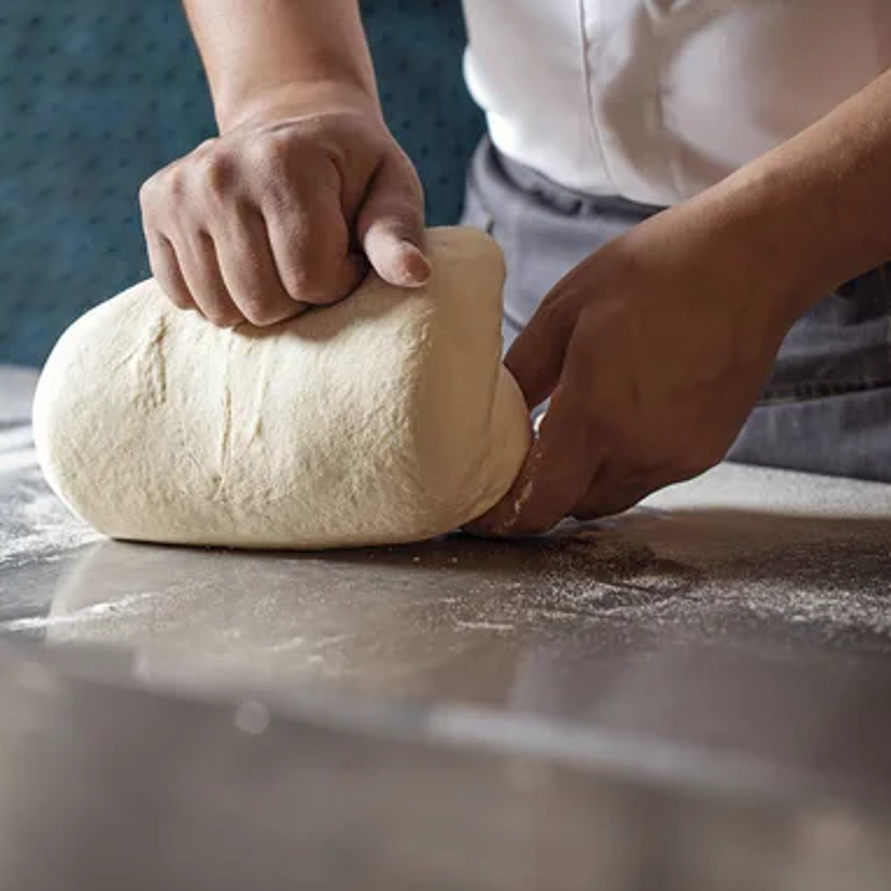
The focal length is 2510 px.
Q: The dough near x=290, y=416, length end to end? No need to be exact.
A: 170 mm.
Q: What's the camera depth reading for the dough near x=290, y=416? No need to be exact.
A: Close to 870 mm.
